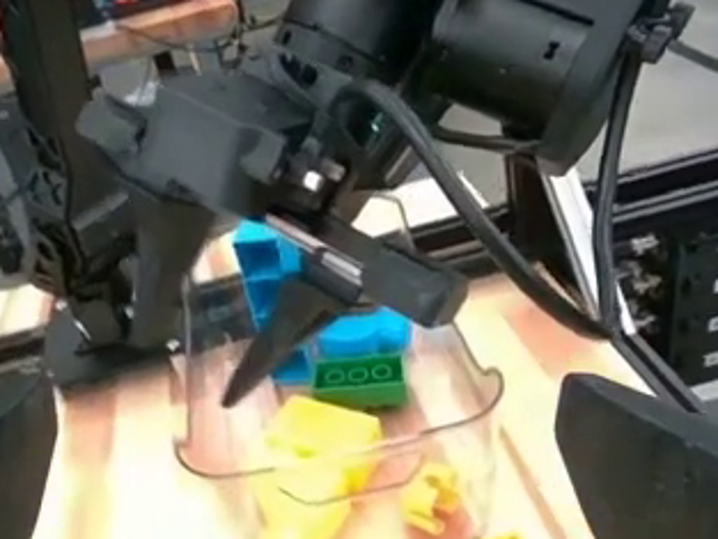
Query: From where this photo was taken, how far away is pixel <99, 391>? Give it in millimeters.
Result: Depth: 589 mm.
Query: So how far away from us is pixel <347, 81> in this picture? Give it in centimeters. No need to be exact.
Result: Depth: 28 cm.
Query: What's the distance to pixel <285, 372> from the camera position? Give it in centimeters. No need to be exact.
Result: Estimated at 56 cm.
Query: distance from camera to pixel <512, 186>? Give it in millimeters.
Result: It's roughly 617 mm from the lens.
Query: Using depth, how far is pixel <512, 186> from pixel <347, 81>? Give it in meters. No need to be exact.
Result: About 0.36 m apart.
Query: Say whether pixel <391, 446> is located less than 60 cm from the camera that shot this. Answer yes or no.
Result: yes
